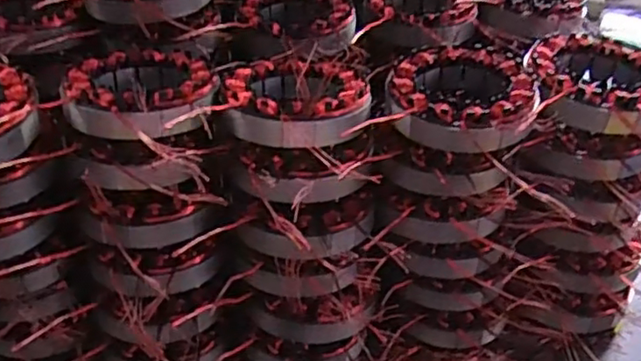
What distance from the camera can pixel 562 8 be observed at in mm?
489

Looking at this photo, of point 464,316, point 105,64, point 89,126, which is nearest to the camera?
point 89,126

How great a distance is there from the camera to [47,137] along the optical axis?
0.373m

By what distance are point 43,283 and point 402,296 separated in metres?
0.230

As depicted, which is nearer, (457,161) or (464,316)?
(457,161)

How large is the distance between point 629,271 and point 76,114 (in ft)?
1.211

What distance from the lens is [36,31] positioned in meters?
0.423

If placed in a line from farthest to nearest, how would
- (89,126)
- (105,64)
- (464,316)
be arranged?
(464,316)
(105,64)
(89,126)

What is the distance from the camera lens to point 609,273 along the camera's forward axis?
43.8 centimetres

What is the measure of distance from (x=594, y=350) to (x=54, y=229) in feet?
1.217

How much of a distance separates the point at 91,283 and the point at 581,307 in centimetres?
33.3

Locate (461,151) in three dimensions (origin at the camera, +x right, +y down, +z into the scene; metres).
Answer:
(0.080, -0.017, 0.365)

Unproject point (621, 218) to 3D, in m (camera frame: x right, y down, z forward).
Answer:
(0.187, 0.024, 0.399)

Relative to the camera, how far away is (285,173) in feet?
1.177

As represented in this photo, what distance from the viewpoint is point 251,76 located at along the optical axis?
0.398 metres

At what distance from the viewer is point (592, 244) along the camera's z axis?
1.432 feet

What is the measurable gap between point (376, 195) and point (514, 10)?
0.202 m

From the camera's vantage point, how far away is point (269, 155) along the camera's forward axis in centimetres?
36.2

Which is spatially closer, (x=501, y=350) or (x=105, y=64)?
(x=105, y=64)

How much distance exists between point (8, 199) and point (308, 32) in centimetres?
22.0

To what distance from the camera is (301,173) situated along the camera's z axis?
0.357m

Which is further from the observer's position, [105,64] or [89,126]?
[105,64]

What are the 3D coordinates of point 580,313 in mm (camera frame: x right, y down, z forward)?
(183, 94, 453)
